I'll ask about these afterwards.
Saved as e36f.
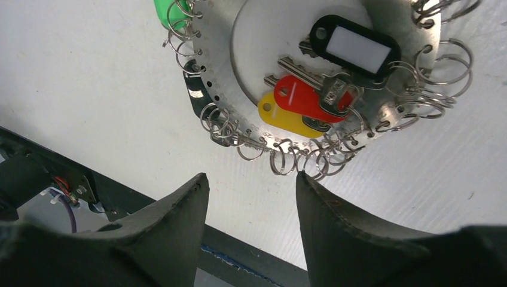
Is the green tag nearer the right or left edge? Left.
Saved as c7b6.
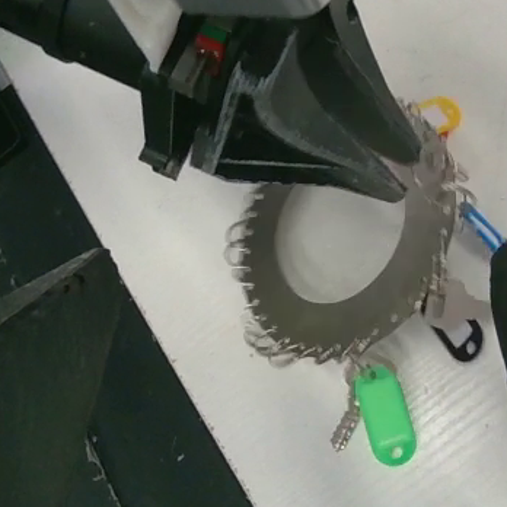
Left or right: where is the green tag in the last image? Right.
